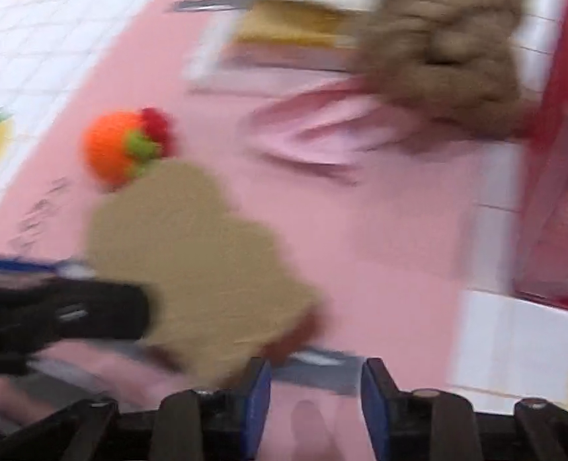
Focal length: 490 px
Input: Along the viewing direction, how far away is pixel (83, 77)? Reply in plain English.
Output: The camera is 35.4 centimetres from pixel (83, 77).
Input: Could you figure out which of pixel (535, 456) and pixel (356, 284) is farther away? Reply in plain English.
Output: Pixel (356, 284) is more distant.
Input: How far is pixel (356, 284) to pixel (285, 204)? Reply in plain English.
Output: They're about 5.9 centimetres apart.
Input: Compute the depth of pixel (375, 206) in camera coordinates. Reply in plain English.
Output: I'd say 24.8 centimetres.
